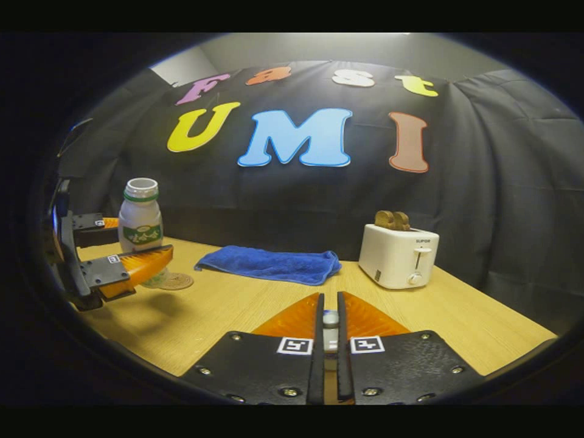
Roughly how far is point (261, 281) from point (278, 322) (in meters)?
0.322

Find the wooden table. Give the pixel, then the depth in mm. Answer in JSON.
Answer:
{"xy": [219, 303], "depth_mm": 282}

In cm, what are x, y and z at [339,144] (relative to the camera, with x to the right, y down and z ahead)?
(13.6, -26.0, 55.6)

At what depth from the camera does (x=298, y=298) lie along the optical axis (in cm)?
32.2

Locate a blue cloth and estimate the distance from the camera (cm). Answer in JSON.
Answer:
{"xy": [271, 264], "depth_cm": 44.3}

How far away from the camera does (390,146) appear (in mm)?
536

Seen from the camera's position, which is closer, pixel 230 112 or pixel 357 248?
pixel 357 248

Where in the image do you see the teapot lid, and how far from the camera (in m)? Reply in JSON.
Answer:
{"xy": [330, 319], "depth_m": 0.099}

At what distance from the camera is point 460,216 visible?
474 mm

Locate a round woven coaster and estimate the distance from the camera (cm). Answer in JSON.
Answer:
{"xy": [173, 281], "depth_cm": 33.5}

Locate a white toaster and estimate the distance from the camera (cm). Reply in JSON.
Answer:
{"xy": [399, 255], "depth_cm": 33.5}

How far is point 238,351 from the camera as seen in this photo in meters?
0.061

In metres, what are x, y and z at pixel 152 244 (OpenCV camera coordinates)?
(-0.169, 0.029, 0.194)

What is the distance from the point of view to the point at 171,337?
0.550 feet

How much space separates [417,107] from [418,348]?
82.0cm

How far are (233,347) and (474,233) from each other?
691 millimetres

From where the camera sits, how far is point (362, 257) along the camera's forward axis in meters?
0.513

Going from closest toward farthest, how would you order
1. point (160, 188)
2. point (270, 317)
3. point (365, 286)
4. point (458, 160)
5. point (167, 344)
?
1. point (167, 344)
2. point (270, 317)
3. point (365, 286)
4. point (458, 160)
5. point (160, 188)

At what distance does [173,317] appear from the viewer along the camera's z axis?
0.216 metres

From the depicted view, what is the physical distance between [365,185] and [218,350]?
57.6 cm

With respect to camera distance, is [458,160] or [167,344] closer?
[167,344]

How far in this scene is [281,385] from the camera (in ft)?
0.137
